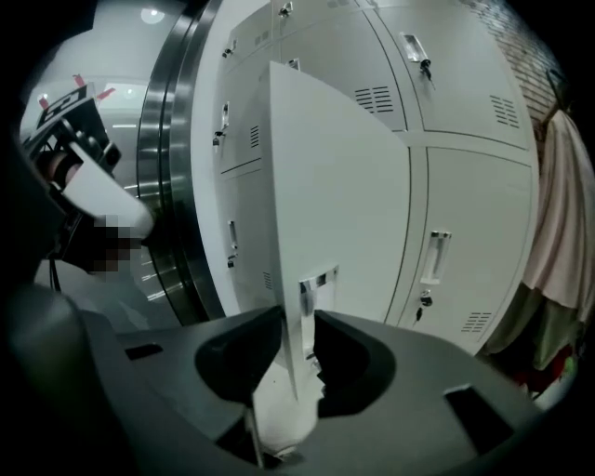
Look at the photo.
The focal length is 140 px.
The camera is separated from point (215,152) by 0.445 m.
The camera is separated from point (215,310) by 0.506 m.
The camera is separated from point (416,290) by 0.225 m.
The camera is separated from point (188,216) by 0.405 m.
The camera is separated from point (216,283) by 0.514 m.
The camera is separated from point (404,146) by 0.180 m.
